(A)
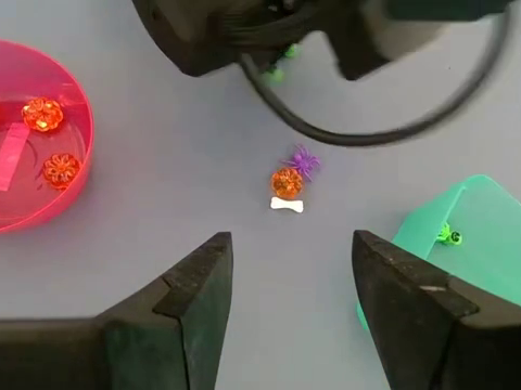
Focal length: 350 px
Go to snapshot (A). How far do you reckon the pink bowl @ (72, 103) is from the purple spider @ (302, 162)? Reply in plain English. Just about 17.2 cm.
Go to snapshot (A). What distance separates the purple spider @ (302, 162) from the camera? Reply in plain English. It's about 28.2 cm away.
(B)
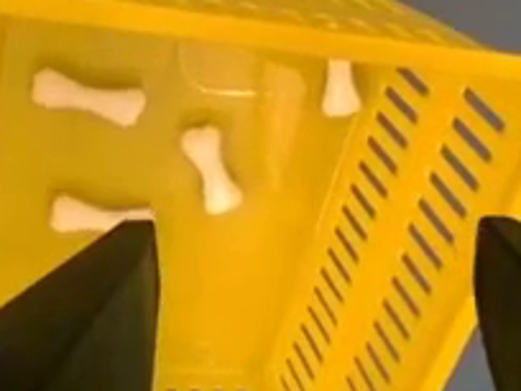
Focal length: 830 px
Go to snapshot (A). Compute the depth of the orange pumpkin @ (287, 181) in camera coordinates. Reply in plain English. I'd say 26.8 cm.
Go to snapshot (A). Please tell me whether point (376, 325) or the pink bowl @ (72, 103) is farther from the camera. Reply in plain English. The pink bowl @ (72, 103) is further away.
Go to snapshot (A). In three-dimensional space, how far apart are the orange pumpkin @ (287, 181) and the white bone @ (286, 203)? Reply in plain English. Roughly 1.7 cm in a straight line.
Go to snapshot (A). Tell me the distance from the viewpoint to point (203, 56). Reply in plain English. 17.9 cm or so.
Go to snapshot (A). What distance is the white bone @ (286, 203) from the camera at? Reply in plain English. Maybe 26.6 cm.
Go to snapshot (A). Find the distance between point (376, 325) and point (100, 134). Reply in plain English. They're about 23.4 cm apart.
